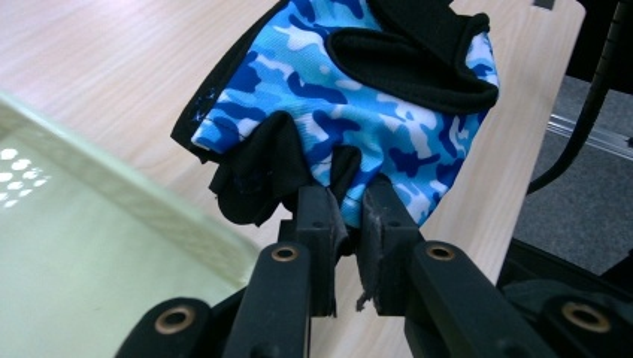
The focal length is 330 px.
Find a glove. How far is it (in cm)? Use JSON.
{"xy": [345, 96], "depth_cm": 9.5}
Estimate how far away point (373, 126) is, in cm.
9.4
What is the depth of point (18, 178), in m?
0.238
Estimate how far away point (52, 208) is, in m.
0.226
